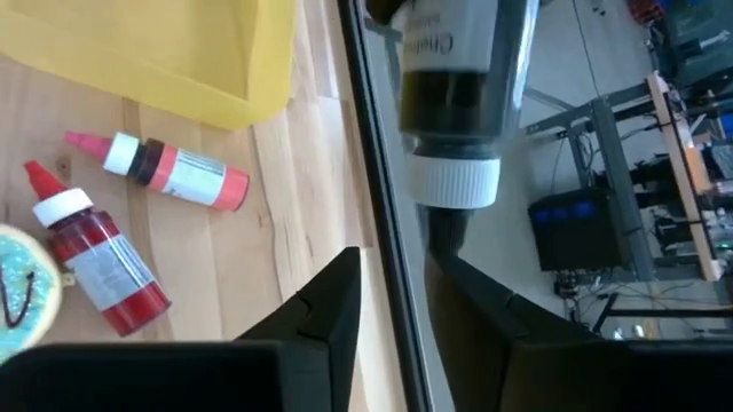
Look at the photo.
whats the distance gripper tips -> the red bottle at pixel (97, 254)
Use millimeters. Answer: 206 mm
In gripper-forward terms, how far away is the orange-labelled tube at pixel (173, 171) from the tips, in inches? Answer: 6.2 in
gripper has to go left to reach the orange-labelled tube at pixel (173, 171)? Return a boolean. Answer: true
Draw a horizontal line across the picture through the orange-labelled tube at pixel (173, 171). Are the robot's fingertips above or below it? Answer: below
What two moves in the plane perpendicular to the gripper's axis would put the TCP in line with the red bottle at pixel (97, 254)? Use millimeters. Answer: left 171 mm; down 52 mm
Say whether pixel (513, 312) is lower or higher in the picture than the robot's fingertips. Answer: lower
